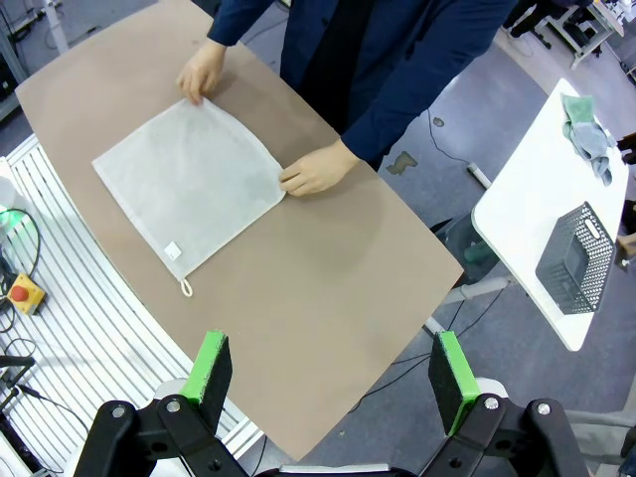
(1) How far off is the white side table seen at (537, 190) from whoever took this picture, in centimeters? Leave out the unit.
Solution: 103.7
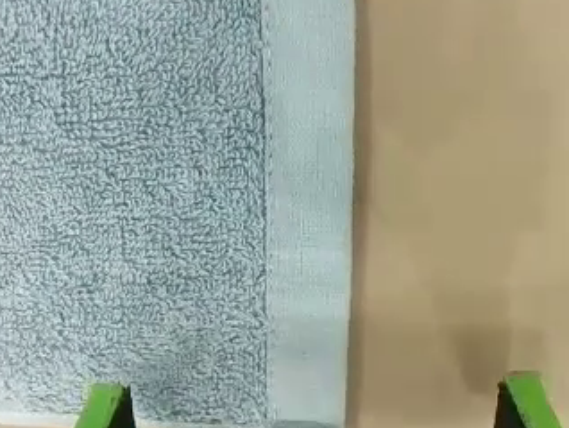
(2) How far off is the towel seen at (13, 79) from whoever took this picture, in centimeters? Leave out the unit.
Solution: 13.1
